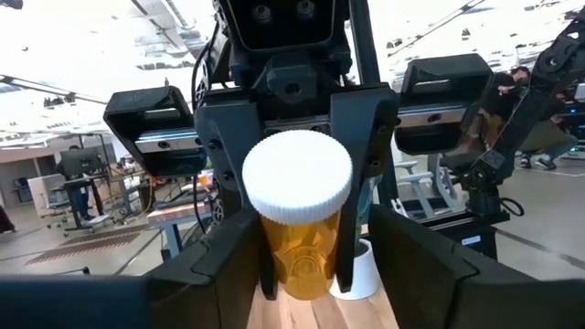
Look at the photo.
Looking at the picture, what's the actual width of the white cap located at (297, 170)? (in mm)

29

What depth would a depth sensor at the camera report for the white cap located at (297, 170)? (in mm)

81

